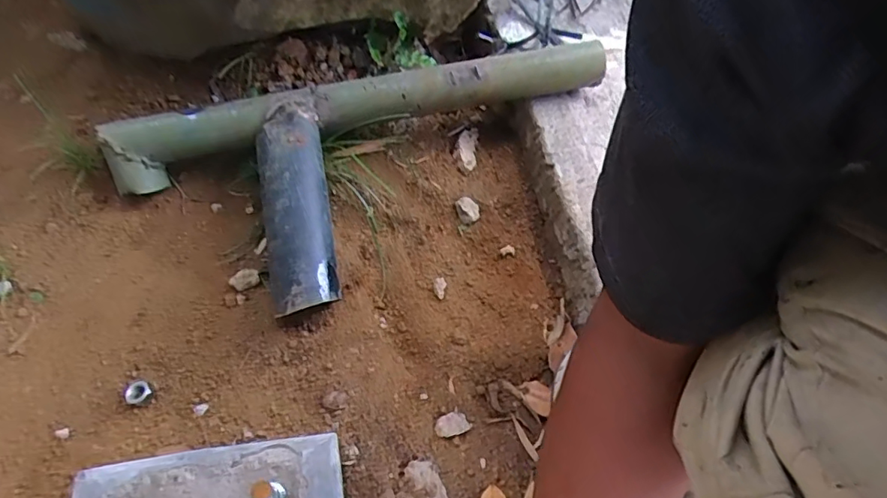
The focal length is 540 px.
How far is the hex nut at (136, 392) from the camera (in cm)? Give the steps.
Edge pixels: (124, 392), (152, 392)
Real span ≈ 2.9 cm
Apparent span = 152 - 124 = 28 px
Distance = focal length × real span / apparent span = 540 × 2.9 / 28 = 55.9 cm
